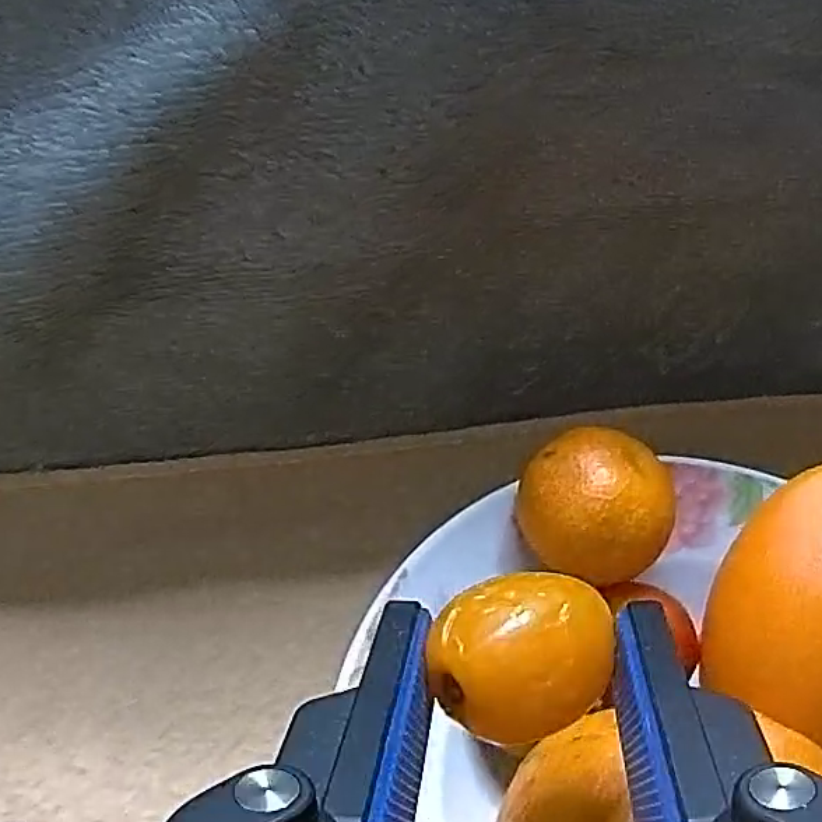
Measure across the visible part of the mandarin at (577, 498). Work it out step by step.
True size ≈ 3.6 cm
Opposite edges: (520, 479), (673, 530)
Size in pixels = √((673 − 520)² + (530 − 479)²) = 161 px
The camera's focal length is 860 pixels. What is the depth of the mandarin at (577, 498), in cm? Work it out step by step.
Depth = focal length × true size ÷ size in pixels = 860 × 3.6 ÷ 161 = 19.2 cm
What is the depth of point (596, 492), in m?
0.184
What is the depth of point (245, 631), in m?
0.190
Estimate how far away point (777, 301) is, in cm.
24.4
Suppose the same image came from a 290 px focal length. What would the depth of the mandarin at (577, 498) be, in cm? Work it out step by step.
Depth = focal length × true size ÷ size in pixels = 290 × 3.6 ÷ 161 = 6.5 cm
